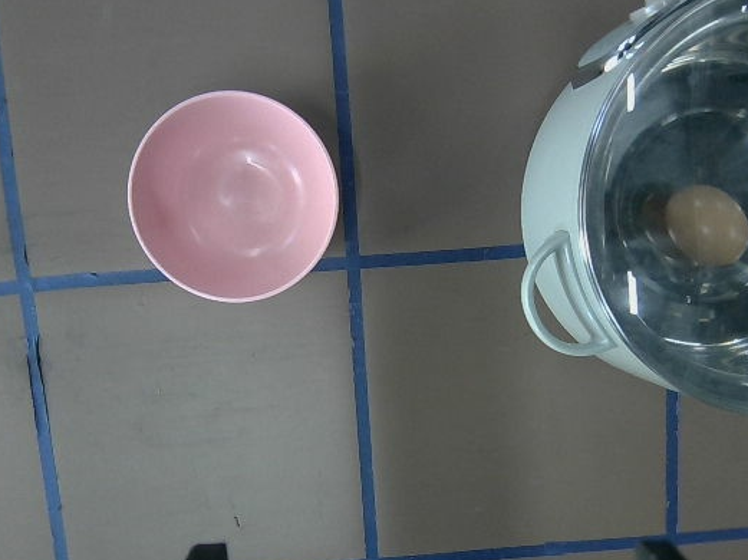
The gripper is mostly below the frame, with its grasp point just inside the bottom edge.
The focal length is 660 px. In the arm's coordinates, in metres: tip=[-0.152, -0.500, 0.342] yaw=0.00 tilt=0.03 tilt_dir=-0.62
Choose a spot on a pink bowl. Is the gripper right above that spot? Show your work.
Pink bowl: at (233, 180)
Going straight down, the gripper lands at: (379, 339)
Error right in the picture ≈ -0.103 m
Error up in the picture ≈ 0.116 m
Picture right, in the arm's axes = (cos(yaw), sin(yaw)) = (cos(0.00), sin(0.00)) = (1.000, 0.000)
Picture up, in the arm's axes = (-sin(yaw), cos(yaw)) = (0.000, 1.000)
Move = error right * picture right + error up * picture up = -0.103 * (1.000, 0.000) + 0.116 * (0.000, 1.000) = (-0.103, 0.116) m
Target = tip + move = (-0.152, -0.500) + (-0.103, 0.116) = (-0.255, -0.384) m
Length of the move = sqrt((-0.103)^2 + 0.116^2) = 0.155 m
Lined up (within 0.02 m)? 0.155 >= 0.02, so no
